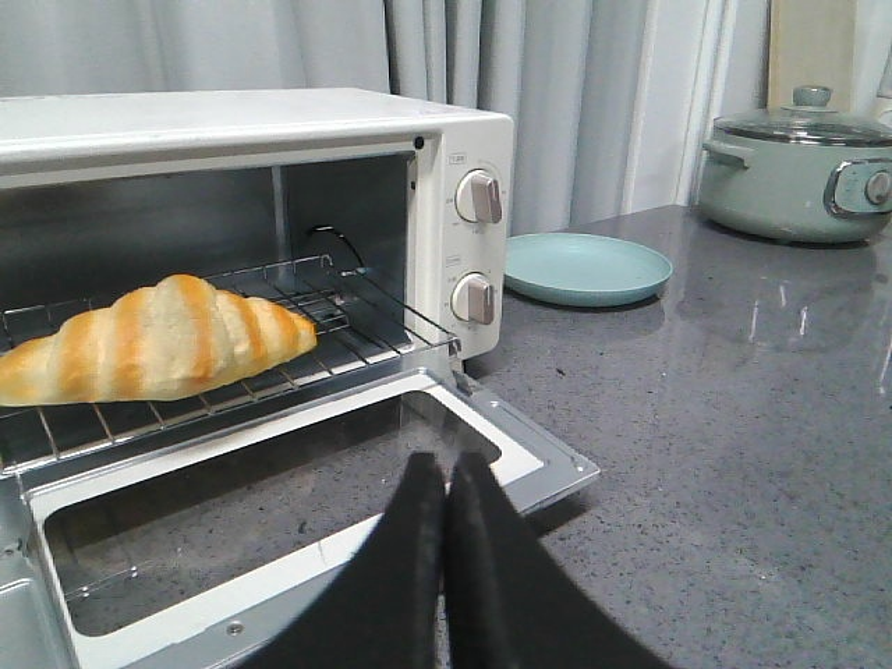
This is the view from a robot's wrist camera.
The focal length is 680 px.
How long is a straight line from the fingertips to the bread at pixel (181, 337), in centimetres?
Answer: 25.0 cm.
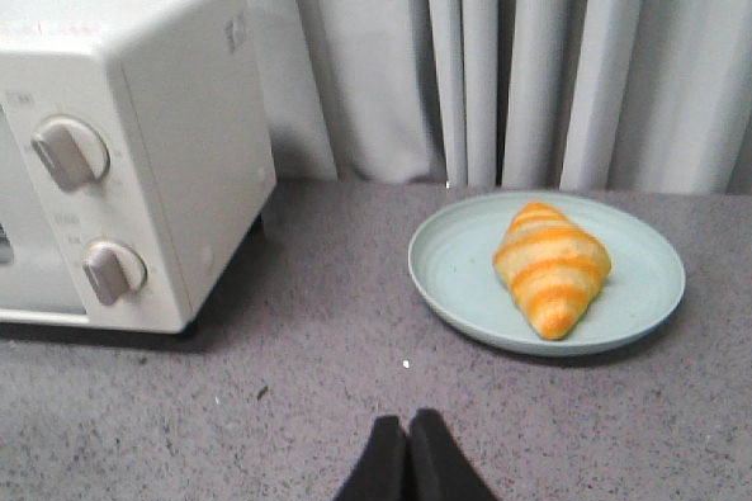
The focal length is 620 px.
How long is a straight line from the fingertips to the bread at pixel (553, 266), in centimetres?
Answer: 33.6 cm.
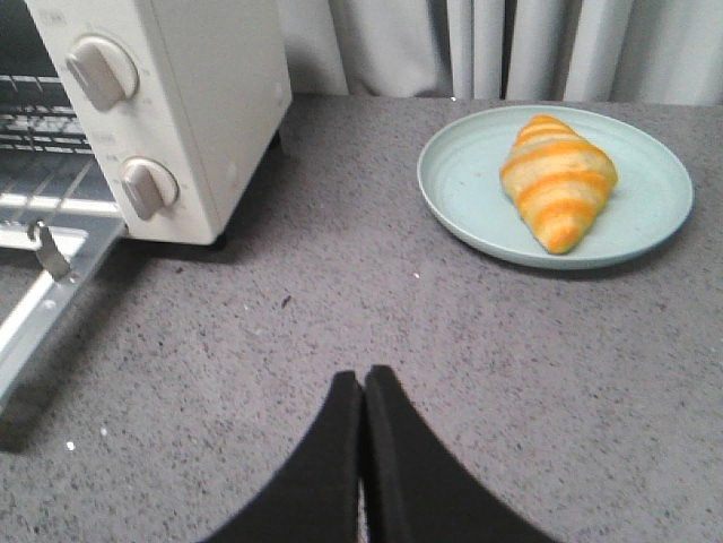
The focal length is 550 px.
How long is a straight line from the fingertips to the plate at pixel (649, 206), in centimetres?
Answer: 38.3 cm.
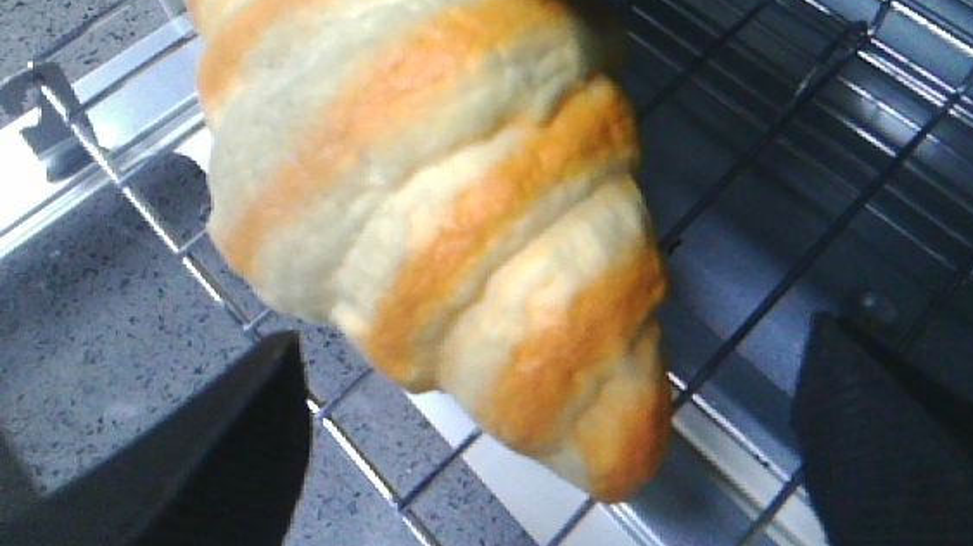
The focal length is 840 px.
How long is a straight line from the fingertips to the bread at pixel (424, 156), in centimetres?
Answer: 4.6 cm.
